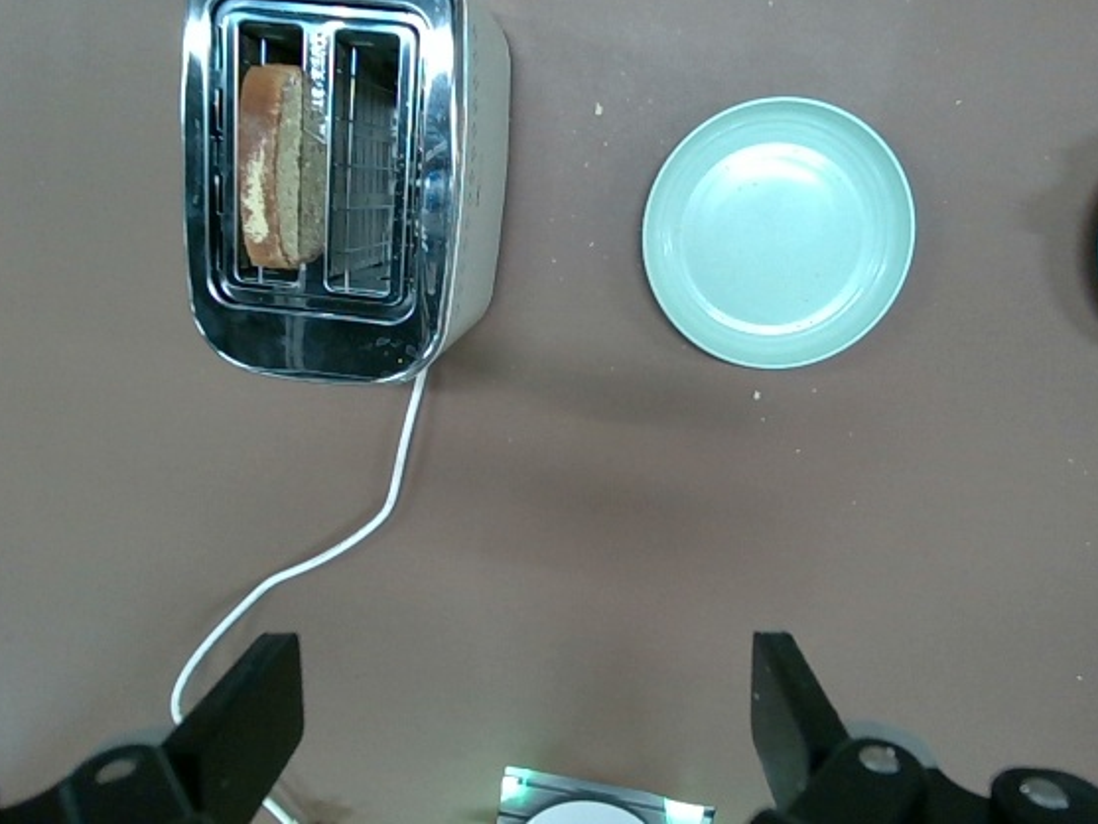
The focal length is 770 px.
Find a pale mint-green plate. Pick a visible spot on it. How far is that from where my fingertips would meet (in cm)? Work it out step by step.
Where the fingertips would meet: at (530, 647), depth ≈ 16.4 cm
Pale mint-green plate: at (779, 211), depth ≈ 57.3 cm
Forward = object depth - fingertip depth = 57.3 - 16.4 = 40.9 cm
Right of the fingertips ≈ 16.1 cm
Down from the fingertips ≈ -17.3 cm
Straight-line distance = sqrt(forward^2 + right^2 + down^2) = sqrt(40.9^2 + 16.1^2 + (-17.3)^2) = 47.2 cm
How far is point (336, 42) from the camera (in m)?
0.400
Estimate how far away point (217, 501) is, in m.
0.659
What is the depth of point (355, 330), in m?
0.428
